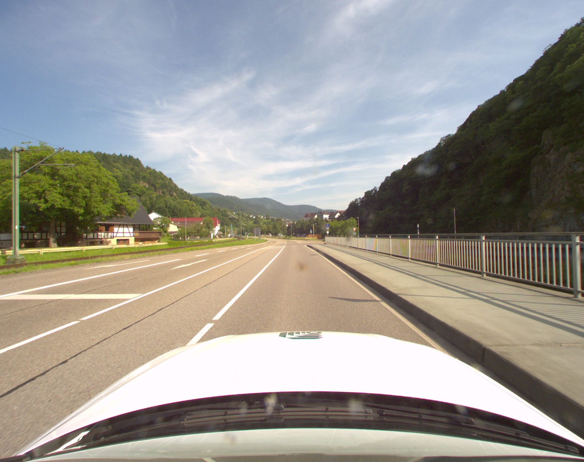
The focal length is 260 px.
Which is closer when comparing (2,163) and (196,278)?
(196,278)

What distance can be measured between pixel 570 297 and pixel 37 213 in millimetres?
45237

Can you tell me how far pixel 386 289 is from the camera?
6.25 m

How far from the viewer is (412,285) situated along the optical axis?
635 cm

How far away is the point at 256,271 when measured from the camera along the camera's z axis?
1100cm

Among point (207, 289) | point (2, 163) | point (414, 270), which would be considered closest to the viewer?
point (207, 289)

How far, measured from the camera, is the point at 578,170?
5314 centimetres

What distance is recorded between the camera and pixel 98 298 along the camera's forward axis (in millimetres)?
6582

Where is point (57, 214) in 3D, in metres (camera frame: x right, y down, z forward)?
(-27.22, -1.89, 31.07)

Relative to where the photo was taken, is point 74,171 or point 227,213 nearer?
point 74,171

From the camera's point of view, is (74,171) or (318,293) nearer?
(318,293)

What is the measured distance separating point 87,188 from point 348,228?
57351mm

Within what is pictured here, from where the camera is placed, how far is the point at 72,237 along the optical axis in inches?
1550

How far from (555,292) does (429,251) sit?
4984 millimetres

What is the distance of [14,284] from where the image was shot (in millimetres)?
8526

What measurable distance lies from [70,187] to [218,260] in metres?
27.6

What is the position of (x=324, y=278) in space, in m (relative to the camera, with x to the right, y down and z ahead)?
(1.13, 1.61, 8.94)

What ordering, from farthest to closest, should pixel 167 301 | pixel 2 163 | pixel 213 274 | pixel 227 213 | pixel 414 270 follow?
pixel 227 213, pixel 2 163, pixel 213 274, pixel 414 270, pixel 167 301

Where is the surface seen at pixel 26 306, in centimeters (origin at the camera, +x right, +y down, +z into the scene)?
(-587, 165, 591)

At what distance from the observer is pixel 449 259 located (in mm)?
8858

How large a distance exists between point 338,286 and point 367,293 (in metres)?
1.07

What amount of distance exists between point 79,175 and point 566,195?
265ft

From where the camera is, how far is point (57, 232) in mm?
37753
